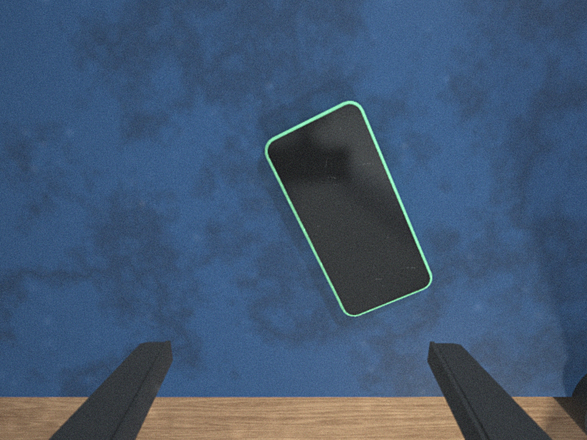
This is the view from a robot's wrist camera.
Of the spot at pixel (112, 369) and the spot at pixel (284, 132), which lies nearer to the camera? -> The spot at pixel (284, 132).
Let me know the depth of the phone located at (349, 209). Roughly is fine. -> Approx. 11 in.
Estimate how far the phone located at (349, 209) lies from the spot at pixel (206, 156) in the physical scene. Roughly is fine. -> Approx. 4 in.
